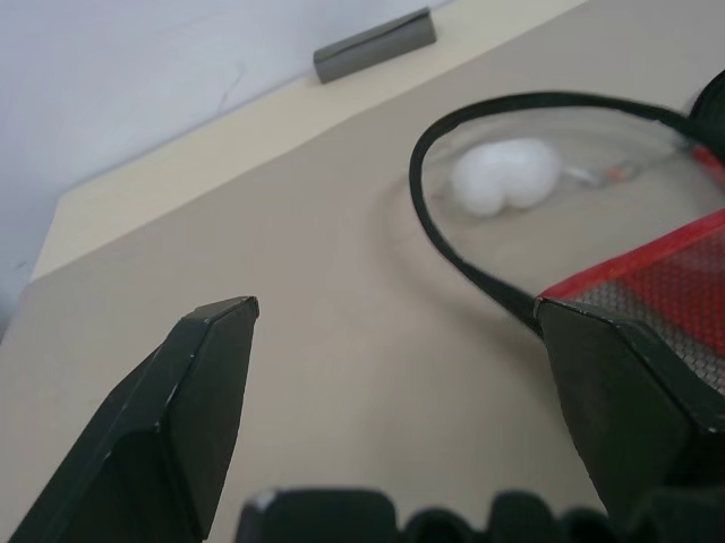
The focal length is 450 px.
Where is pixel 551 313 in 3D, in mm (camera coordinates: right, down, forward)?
(41, 9, 97)

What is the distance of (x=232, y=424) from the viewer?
0.271 feet

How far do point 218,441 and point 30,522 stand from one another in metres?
0.027

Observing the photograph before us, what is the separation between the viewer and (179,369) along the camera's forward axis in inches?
2.57

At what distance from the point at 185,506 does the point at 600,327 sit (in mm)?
73

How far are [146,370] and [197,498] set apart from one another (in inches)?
0.81

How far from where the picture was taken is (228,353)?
81 mm

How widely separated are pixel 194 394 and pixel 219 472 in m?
0.018

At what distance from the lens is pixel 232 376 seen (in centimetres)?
8.3

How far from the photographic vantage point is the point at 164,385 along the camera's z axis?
6.3 cm

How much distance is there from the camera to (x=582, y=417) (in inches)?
3.21

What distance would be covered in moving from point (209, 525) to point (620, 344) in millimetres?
72

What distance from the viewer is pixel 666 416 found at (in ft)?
0.203

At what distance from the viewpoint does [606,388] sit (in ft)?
0.243

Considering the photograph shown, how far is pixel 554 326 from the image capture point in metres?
0.095

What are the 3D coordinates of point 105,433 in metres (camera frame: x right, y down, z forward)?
(-0.033, 0.021, 0.057)

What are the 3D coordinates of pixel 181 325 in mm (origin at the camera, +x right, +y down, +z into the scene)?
(-31, 9, 75)
